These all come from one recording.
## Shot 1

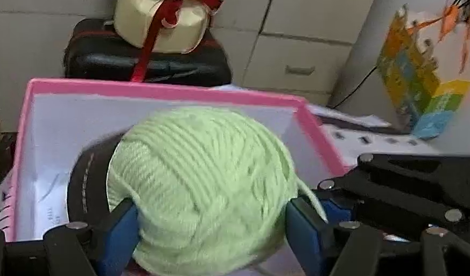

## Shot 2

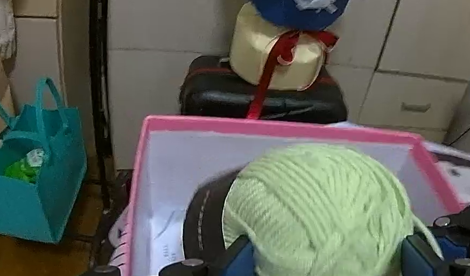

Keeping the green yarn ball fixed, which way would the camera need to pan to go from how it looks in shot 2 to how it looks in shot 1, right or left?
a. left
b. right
b. right
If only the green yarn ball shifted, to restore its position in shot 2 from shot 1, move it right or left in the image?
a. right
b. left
a. right
